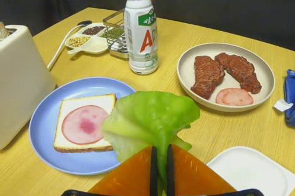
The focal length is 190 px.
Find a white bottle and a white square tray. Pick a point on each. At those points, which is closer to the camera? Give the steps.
White bottle: at (140, 30), depth ≈ 33.6 cm
White square tray: at (250, 173), depth ≈ 21.0 cm
Depths: 21.0 < 33.6
Answer: white square tray
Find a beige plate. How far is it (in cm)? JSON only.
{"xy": [264, 77], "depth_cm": 35.7}
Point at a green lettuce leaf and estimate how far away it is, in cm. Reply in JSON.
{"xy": [148, 119], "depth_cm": 15.5}
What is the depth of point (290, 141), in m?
0.249
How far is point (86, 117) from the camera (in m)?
0.296
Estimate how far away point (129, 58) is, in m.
0.402
